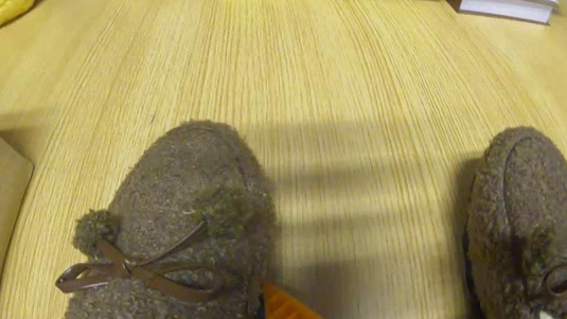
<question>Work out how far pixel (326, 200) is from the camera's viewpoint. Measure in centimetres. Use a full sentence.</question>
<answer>The range from the camera to pixel (326, 200) is 20.0 centimetres.</answer>
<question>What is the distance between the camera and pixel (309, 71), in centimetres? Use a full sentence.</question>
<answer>From the lens, pixel (309, 71) is about 26.7 centimetres away.</answer>
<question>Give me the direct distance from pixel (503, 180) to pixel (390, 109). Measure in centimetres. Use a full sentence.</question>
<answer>Pixel (390, 109) lies at a distance from pixel (503, 180) of about 11.4 centimetres.</answer>
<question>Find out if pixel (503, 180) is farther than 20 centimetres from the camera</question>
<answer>No</answer>
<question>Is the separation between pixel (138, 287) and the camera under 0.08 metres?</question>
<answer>No</answer>
